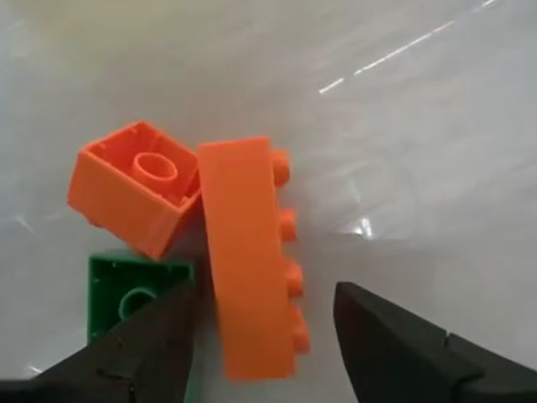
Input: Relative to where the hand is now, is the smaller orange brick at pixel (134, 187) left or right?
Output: left
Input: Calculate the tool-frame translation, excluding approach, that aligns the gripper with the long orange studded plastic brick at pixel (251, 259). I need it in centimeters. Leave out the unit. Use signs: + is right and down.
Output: -0.4, -1.2
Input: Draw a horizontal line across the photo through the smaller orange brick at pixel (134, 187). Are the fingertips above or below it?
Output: below
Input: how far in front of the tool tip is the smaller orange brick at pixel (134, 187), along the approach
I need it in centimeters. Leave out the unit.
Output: 0.6
